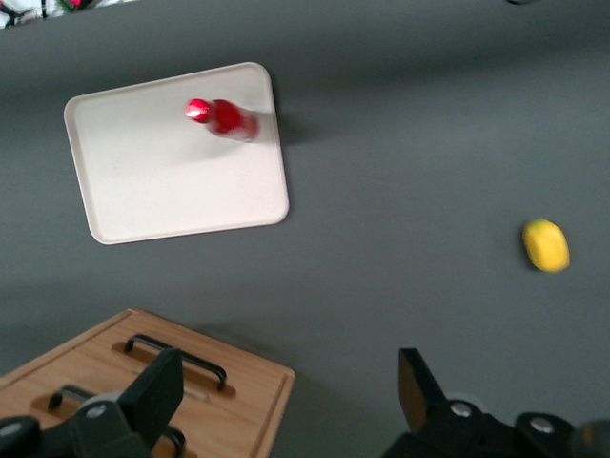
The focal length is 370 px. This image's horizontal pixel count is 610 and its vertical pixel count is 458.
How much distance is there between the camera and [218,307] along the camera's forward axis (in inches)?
26.45

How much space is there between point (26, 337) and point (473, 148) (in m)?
0.91

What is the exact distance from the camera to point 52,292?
0.71m

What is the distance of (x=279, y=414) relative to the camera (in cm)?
54.9

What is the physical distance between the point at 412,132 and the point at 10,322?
0.85 metres

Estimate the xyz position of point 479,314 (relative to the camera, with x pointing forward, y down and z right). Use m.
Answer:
(0.616, 0.143, 0.288)

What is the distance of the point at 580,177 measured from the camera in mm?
564

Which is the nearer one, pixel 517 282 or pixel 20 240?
pixel 517 282

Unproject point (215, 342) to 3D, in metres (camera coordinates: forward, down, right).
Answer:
(0.674, 0.207, -0.172)

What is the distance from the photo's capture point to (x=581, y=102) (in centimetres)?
54.7

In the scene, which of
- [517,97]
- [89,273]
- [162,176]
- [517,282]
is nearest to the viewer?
[517,97]

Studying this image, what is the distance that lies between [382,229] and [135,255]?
1.473 feet

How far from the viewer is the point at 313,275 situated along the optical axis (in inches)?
25.22

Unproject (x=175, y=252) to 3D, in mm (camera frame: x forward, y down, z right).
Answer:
(665, 42, -242)

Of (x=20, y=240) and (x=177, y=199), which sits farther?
(x=20, y=240)

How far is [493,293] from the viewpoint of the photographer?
608 mm

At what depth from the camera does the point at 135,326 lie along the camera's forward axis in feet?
2.09

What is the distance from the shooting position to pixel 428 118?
0.58m

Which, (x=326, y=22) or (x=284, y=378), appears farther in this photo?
(x=284, y=378)

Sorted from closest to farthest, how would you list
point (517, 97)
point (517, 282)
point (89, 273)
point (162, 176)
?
point (517, 97) → point (517, 282) → point (162, 176) → point (89, 273)

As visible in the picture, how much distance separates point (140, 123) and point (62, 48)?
7.37 inches

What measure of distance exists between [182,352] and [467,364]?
0.48 m

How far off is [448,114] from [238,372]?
0.54 metres
